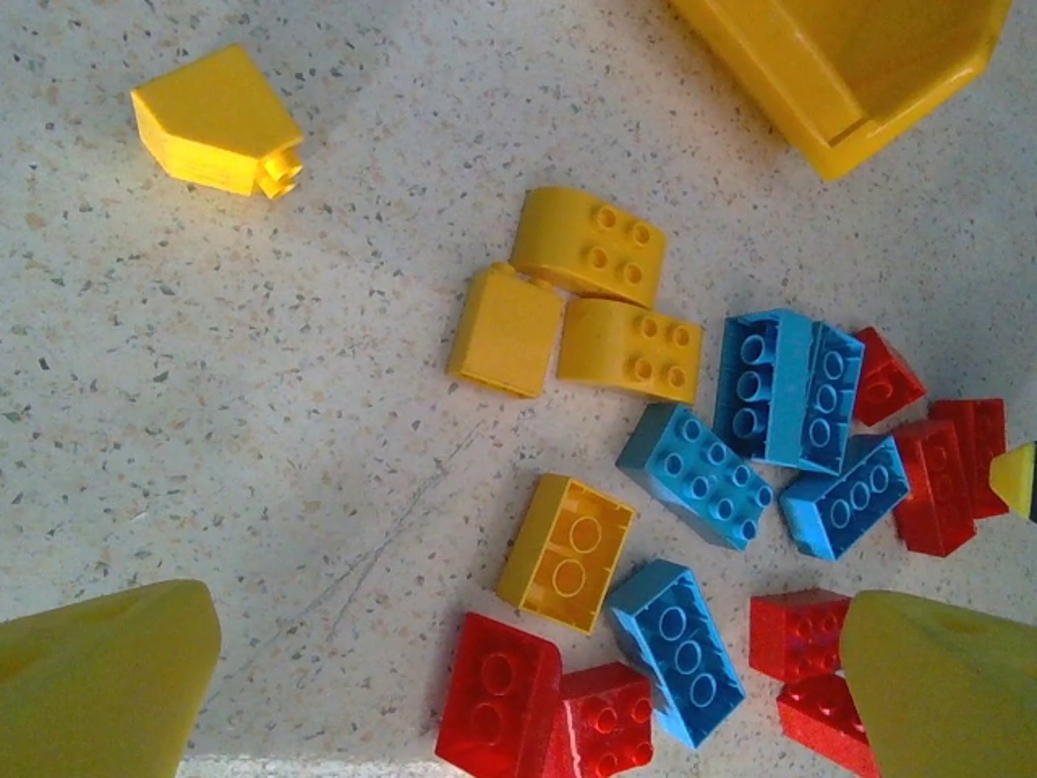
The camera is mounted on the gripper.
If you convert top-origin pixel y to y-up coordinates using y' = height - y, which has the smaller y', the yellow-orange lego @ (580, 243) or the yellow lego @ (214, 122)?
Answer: the yellow-orange lego
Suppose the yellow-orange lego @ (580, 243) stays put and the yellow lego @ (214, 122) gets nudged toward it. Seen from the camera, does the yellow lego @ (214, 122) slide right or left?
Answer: right
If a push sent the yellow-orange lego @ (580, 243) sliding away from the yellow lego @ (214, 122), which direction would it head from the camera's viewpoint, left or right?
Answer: right
